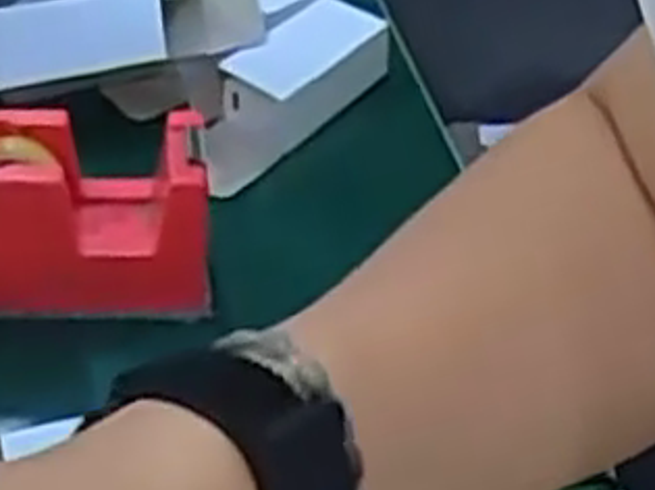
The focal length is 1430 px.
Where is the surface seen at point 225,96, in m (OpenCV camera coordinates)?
(-0.051, -0.074, 0.711)

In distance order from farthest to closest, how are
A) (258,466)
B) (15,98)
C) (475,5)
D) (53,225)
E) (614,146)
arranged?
(475,5) → (15,98) → (53,225) → (614,146) → (258,466)

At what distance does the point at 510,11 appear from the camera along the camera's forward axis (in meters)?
1.124

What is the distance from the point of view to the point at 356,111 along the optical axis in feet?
2.386

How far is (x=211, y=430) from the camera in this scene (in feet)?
0.861

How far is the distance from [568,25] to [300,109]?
1.678 ft

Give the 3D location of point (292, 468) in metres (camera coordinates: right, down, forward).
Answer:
(-0.007, 0.041, 0.265)

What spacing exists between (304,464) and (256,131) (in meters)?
0.455

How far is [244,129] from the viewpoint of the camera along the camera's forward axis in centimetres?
71.4

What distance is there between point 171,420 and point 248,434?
1.5cm

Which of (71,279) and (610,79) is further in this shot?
(71,279)

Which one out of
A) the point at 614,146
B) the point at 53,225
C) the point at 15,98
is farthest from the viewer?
the point at 15,98

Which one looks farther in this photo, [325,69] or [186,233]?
[325,69]

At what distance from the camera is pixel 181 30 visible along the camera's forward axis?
0.704m

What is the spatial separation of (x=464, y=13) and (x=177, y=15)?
43.9 cm

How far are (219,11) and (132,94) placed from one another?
6.2cm

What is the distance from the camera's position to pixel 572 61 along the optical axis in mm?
1185

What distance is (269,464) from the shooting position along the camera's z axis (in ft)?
0.859

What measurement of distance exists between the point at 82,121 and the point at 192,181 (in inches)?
6.15

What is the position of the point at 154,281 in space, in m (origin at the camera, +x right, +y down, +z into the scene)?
(-0.074, 0.016, 0.608)

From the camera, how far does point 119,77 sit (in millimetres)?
694

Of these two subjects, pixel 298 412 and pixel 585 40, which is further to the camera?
pixel 585 40

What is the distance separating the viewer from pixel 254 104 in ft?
2.310
